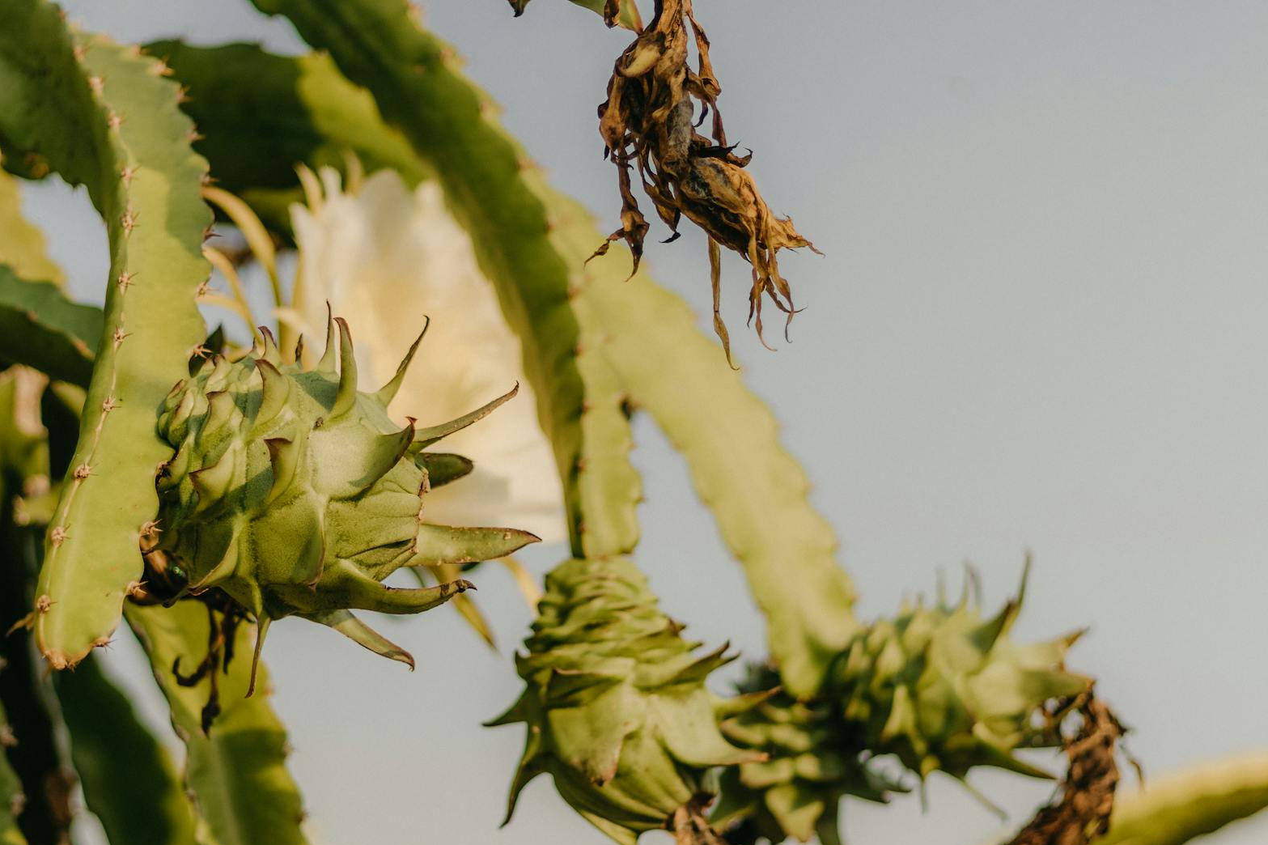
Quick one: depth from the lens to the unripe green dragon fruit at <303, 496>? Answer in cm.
59.5 cm or so.
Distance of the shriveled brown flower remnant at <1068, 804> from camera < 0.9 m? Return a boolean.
True
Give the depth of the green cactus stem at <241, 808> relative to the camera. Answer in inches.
Looks like 29.5 in.
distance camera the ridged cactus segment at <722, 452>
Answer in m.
Depth: 0.816 m.
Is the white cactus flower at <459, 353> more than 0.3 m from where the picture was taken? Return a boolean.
True
